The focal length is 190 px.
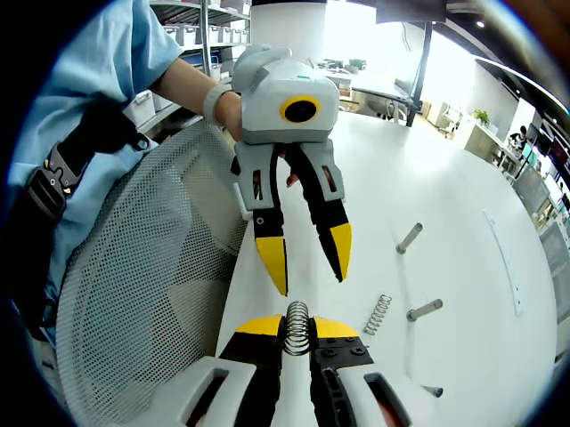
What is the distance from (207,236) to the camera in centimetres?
25.7

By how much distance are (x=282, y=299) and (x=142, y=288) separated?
0.553 feet

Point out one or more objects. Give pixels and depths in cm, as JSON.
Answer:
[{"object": "held spring", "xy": [296, 327], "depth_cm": 9.8}]

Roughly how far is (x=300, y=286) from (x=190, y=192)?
19.7 centimetres

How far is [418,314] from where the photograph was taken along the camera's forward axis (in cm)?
17.1

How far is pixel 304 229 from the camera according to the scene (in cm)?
27.2

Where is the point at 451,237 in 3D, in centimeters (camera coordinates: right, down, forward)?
(29.7, 2.1, 26.4)

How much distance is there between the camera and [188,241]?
23.0 centimetres

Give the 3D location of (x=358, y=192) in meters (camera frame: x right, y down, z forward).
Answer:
(0.118, -0.061, 0.322)

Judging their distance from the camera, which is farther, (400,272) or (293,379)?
(400,272)

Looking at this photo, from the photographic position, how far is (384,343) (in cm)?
17.4

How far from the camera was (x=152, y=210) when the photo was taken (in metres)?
0.18

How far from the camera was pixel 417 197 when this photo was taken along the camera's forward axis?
322 millimetres

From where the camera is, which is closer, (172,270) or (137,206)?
(137,206)

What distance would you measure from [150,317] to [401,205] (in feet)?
1.37

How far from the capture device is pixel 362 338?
7.10 inches

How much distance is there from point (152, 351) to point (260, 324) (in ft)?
0.56

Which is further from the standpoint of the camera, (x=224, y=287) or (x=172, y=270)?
(x=224, y=287)
